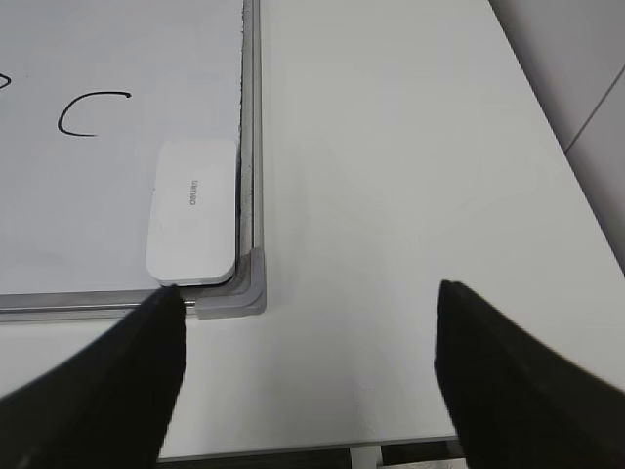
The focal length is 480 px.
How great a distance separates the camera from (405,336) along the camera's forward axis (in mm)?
331

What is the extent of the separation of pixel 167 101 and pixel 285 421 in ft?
0.985

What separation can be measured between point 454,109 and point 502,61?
0.099m

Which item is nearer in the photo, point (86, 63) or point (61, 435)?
point (61, 435)

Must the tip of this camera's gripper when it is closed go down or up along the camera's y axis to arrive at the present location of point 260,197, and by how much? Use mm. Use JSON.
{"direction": "up", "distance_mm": 41}

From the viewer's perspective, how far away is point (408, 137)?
0.442 metres

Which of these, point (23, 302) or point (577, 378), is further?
point (23, 302)

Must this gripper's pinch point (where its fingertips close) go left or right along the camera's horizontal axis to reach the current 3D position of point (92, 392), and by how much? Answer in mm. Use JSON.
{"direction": "left", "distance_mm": 33}

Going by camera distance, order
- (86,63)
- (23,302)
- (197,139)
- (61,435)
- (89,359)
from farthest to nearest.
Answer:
(86,63)
(197,139)
(23,302)
(89,359)
(61,435)

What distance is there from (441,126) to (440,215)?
10.3 centimetres

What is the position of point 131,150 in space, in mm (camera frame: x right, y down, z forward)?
(-155, -56, 408)

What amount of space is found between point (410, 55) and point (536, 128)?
15.0cm

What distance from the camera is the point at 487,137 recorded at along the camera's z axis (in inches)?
17.52

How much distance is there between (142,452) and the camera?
9.2 centimetres

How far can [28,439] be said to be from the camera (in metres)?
0.061

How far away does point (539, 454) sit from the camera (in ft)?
0.243

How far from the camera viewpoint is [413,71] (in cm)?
49.6

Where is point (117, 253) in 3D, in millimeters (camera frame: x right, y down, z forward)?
(-144, 27, 351)

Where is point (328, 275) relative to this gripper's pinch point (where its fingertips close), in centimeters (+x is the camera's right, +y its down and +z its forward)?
(1.1, 1.8, 23.5)

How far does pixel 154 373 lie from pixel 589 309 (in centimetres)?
34.2

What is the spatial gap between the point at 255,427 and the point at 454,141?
29.6 centimetres

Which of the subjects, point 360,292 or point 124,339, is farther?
point 360,292

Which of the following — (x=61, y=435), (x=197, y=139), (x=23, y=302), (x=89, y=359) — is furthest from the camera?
(x=197, y=139)

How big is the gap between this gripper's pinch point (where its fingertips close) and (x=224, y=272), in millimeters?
205

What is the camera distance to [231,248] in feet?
1.072

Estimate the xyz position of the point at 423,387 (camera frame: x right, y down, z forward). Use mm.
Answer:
(70, 110, 312)

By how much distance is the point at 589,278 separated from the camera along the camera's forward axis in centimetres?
36.2
